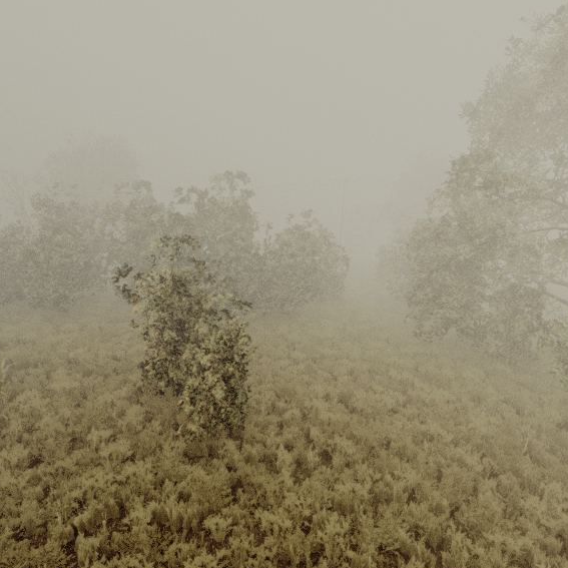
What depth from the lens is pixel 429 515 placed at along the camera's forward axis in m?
5.31

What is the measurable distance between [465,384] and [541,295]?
469 centimetres

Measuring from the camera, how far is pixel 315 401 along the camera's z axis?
327 inches

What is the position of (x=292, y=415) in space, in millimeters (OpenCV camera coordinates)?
(210, 3295, 8120)

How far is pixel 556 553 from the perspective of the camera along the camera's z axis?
487 centimetres

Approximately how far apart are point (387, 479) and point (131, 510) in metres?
4.58

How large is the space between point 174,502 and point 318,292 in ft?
45.6

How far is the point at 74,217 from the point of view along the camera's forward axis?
20.2m

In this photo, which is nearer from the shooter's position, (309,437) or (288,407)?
(309,437)

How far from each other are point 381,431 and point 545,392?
6345 millimetres

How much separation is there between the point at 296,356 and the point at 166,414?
5.13 m

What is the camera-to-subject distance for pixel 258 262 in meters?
16.2

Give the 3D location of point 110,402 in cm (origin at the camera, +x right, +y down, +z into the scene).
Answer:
(-455, 310, 856)

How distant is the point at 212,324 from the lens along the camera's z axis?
767 centimetres

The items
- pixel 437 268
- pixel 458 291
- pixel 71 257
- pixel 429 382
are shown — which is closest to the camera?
pixel 429 382

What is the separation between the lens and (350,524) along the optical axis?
5171mm

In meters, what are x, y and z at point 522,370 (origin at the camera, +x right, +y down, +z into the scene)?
(8.16, 2.94, 10.89)

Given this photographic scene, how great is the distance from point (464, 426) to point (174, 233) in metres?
12.8

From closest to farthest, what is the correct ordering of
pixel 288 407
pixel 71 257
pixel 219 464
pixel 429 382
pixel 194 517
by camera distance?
pixel 194 517 < pixel 219 464 < pixel 288 407 < pixel 429 382 < pixel 71 257

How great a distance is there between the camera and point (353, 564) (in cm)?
476

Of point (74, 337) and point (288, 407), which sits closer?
point (288, 407)

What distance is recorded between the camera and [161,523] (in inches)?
218

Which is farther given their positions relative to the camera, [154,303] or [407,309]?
[407,309]
